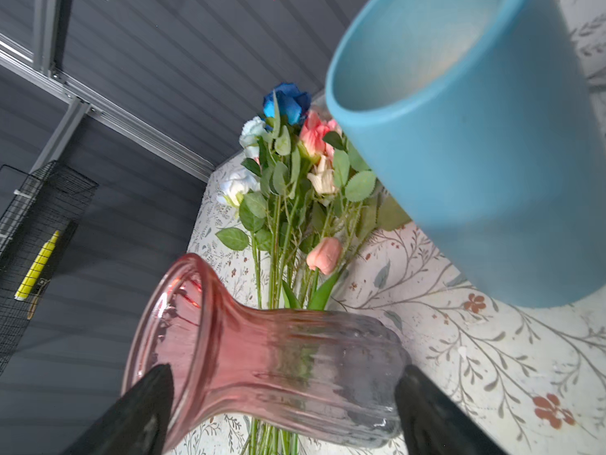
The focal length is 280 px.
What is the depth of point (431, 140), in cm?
9.2
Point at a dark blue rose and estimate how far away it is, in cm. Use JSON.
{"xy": [292, 99], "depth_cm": 36.4}
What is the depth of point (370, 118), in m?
0.10
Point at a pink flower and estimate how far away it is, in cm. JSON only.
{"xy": [322, 258], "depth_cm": 32.4}
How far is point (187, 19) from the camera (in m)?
0.51
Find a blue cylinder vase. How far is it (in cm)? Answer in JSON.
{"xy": [460, 99], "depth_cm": 8.2}
